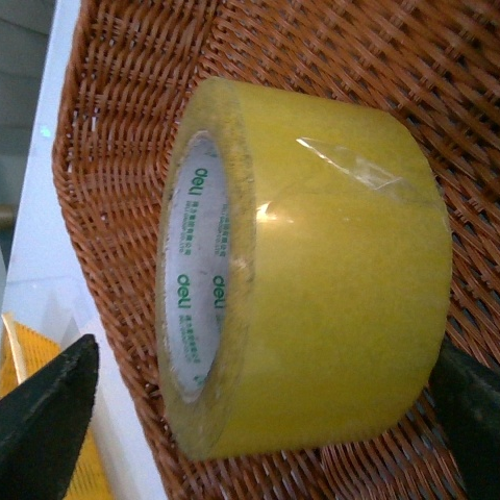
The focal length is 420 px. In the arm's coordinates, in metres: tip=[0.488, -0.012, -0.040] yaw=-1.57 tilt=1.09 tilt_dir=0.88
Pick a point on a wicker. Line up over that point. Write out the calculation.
Wicker: at (416, 63)
Going straight down, the gripper lands at: (260, 347)
Offset right in the image: about 0.008 m
Offset up in the image: about 0.087 m
Image right, in the arm's axes = (cos(yaw), sin(yaw)) = (cos(-1.57), sin(-1.57)) = (0.001, -1.000)
Image up, in the arm's axes = (-sin(yaw), cos(yaw)) = (1.000, 0.001)
Move = offset right * image right + offset up * image up = 0.008 * (0.001, -1.000) + 0.087 * (1.000, 0.001) = (0.087, -0.008) m
New position = tip + move = (0.488, -0.012) + (0.087, -0.008) = (0.575, -0.020) m
Distance to move = sqrt(0.087^2 + (-0.008)^2) = 0.087 m
Lined up before the move (within 0.02 m)? 0.087 >= 0.02, so no
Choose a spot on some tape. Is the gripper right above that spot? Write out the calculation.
Tape: at (311, 282)
Going straight down, the gripper lands at: (260, 347)
Offset right in the image: about 0.021 m
Offset up in the image: about 0.016 m
Image right, in the arm's axes = (cos(yaw), sin(yaw)) = (cos(-1.57), sin(-1.57)) = (0.001, -1.000)
Image up, in the arm's axes = (-sin(yaw), cos(yaw)) = (1.000, 0.001)
Move = offset right * image right + offset up * image up = 0.021 * (0.001, -1.000) + 0.016 * (1.000, 0.001) = (0.016, -0.021) m
New position = tip + move = (0.488, -0.012) + (0.016, -0.021) = (0.504, -0.033) m
Distance to move = sqrt(0.016^2 + (-0.021)^2) = 0.026 m
Lined up (within 0.02 m)? 0.026 >= 0.02, so no
